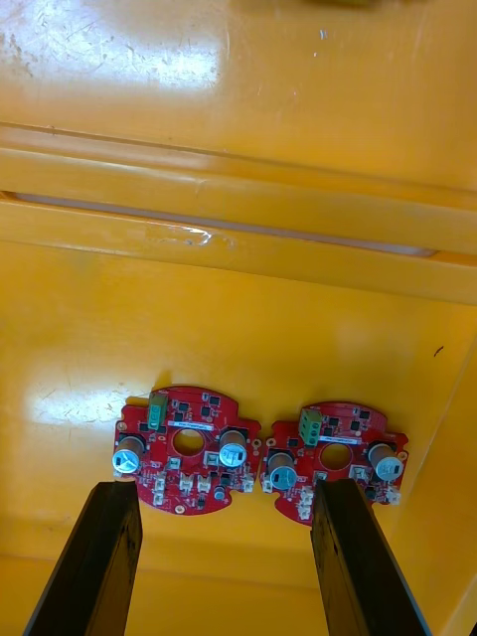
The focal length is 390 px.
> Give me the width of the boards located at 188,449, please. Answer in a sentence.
To fit around the boards located at 188,449, the fingers should spread 90 mm.
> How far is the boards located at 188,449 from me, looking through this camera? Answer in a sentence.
Seen from the camera, the boards located at 188,449 lies at a depth of 248 mm.
